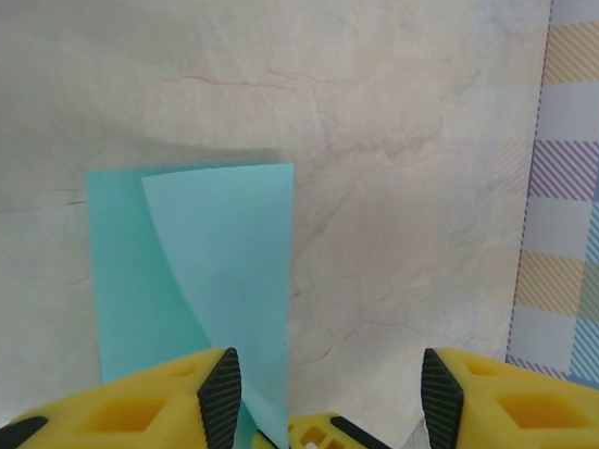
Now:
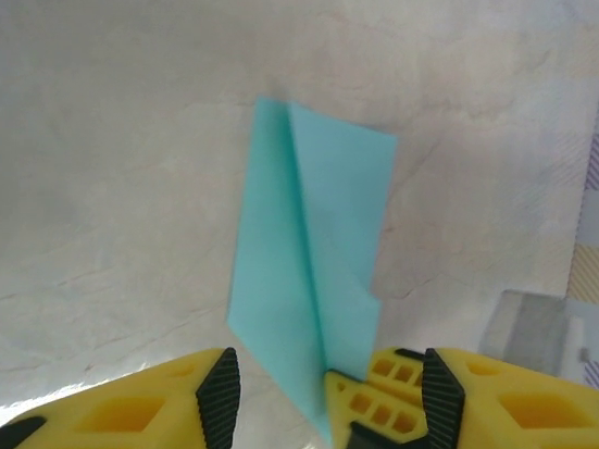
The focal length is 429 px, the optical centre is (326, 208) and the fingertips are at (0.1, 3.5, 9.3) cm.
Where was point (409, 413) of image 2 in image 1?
out of view
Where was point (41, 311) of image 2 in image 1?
out of view
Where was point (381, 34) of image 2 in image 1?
[266, 88]
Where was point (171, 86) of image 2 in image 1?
out of view
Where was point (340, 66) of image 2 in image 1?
[213, 134]
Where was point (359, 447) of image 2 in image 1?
out of view
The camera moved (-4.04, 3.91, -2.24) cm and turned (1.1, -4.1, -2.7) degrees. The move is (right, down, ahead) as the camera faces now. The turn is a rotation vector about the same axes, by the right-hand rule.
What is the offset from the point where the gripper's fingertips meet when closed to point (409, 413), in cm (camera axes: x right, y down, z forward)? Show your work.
Match in image 1: out of view, so can't triangulate
Depth ~ 19.2 cm
Right of the camera = (x - centre x) * depth / focal length = (409 - 326) * 19.2 / 429 = 3.7 cm
Down from the camera = (y - centre y) * depth / focal length = (413 - 208) * 19.2 / 429 = 9.2 cm
Offset = (right, down, depth) - fingertips = (3.7, 9.2, 19.2) - (0.1, 3.5, 9.3) = (3.6, 5.7, 9.9) cm
Between the fingers? no
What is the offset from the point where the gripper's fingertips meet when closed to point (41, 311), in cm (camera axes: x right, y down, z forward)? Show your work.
Match in image 1: out of view, so can't triangulate
Depth ~ 12.9 cm
Right of the camera ~ -8.7 cm
Down from the camera ~ 3.2 cm
Offset = (right, down, depth) - fingertips = (-8.7, 3.2, 12.9) - (0.1, 3.5, 9.3) = (-8.8, -0.3, 3.6) cm
Between the fingers? no
